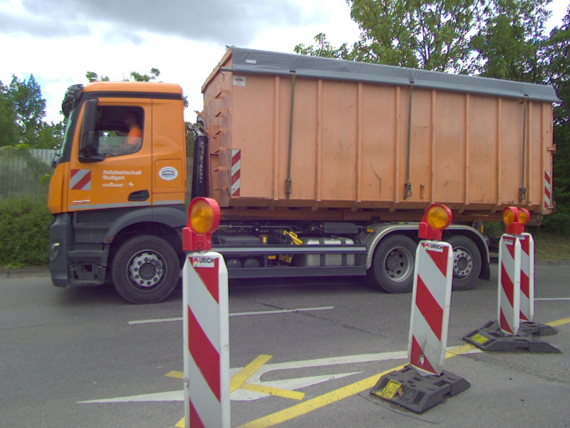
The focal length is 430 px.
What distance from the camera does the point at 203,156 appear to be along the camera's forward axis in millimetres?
6515

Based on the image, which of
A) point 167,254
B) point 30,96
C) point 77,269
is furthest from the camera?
point 30,96

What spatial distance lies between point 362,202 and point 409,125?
1.54m

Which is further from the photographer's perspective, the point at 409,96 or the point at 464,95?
the point at 464,95

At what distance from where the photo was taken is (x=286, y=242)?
7.01 m

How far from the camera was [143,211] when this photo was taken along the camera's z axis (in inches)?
246

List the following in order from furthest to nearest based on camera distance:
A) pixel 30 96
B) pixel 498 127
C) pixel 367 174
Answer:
pixel 30 96 → pixel 498 127 → pixel 367 174

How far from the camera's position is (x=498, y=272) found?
5087mm

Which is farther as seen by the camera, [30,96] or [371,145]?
[30,96]

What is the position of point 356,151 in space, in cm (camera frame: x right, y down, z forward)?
(120, -102, 748)

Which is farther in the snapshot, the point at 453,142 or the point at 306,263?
the point at 306,263

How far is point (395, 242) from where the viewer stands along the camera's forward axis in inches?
300

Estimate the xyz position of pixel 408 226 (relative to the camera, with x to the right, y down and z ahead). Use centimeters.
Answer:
(238, 23, 877)

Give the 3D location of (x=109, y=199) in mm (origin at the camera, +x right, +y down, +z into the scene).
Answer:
(-2555, -197, 6114)

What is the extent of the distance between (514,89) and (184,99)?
6.33 m

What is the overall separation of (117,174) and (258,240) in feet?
7.68

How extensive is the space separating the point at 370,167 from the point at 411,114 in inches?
48.8

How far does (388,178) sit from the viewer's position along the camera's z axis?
774 cm

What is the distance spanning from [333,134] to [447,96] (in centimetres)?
241

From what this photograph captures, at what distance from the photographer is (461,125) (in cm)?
826

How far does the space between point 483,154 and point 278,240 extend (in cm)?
438

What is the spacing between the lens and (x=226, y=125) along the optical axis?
7.63 m

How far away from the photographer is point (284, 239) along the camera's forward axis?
6969 mm
